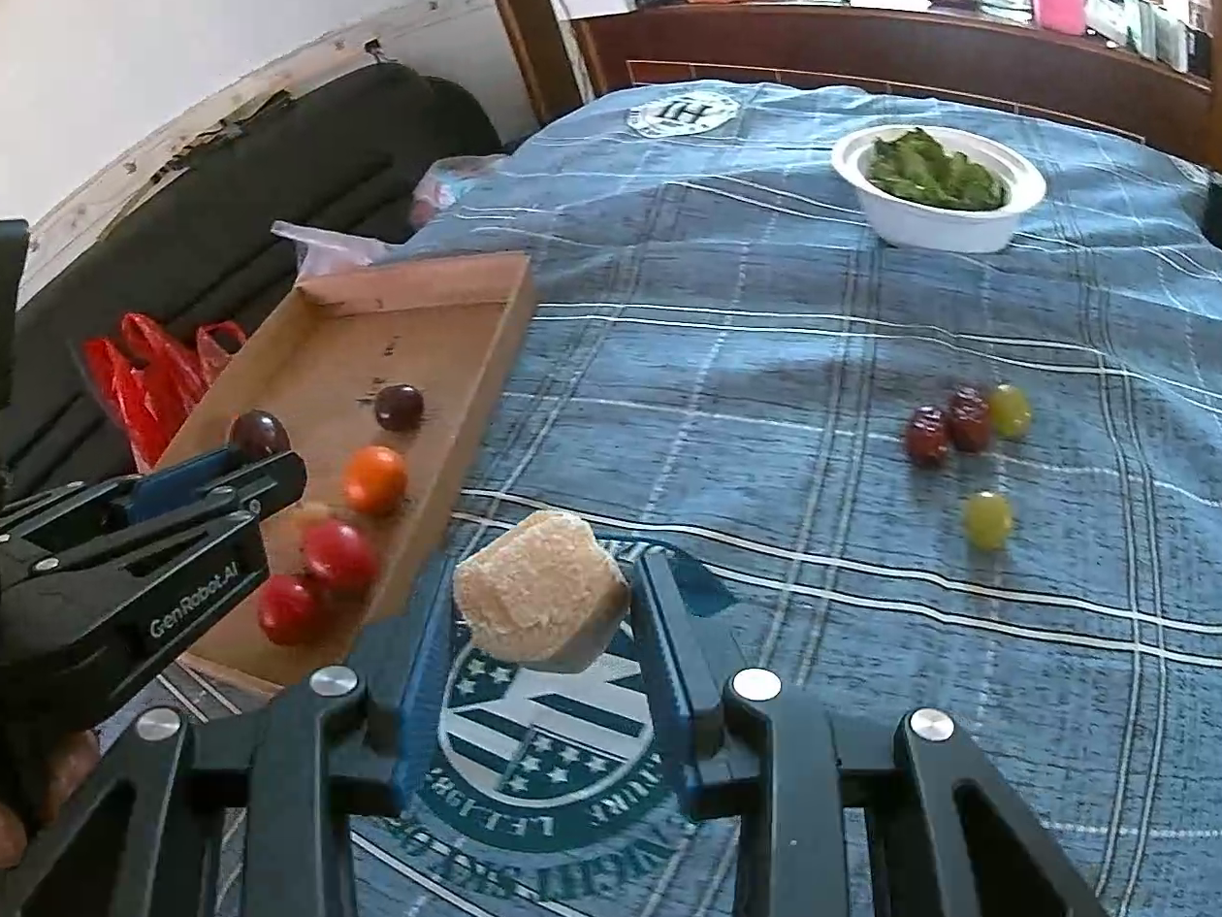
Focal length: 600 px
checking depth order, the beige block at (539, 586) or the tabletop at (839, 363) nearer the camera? The beige block
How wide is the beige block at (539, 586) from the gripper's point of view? Approx. 3 centimetres
